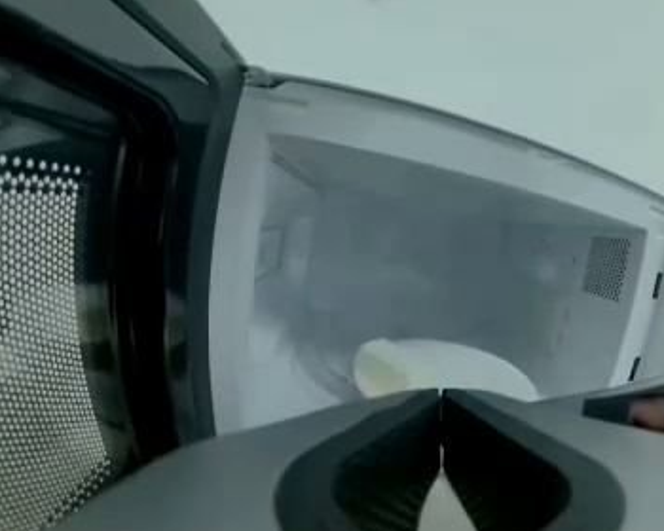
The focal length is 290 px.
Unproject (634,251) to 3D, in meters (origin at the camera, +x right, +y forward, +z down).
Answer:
(0.232, 0.141, -0.009)

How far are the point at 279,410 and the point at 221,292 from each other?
3.65 inches

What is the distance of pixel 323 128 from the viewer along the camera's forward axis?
0.475 ft

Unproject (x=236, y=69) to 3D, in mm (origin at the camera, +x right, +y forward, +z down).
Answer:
(-48, 119, -85)

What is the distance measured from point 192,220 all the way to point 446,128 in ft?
0.43

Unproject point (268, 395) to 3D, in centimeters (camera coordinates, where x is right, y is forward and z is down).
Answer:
(-4.9, 20.9, 9.3)

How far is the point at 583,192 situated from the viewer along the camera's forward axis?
0.13 m

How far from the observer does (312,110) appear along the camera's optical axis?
144 mm

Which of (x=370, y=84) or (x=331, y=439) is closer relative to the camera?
(x=331, y=439)

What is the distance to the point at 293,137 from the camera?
0.15 metres

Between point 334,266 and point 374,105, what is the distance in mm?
307

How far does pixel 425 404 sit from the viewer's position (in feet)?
0.30

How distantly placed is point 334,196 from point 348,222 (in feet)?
0.14

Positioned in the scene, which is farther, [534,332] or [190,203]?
[534,332]

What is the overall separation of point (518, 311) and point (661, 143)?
56.2cm

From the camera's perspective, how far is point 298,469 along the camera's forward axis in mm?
62

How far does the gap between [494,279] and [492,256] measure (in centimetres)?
3.7

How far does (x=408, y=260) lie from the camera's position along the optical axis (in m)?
0.42

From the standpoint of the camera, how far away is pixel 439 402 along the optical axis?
3.72 inches

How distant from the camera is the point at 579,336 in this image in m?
0.20

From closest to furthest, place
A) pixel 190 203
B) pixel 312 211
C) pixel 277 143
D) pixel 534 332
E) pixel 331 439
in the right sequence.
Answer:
1. pixel 331 439
2. pixel 190 203
3. pixel 277 143
4. pixel 534 332
5. pixel 312 211

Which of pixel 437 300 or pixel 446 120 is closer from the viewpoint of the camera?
pixel 446 120

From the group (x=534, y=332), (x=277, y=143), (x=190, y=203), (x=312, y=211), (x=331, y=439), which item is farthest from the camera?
(x=312, y=211)
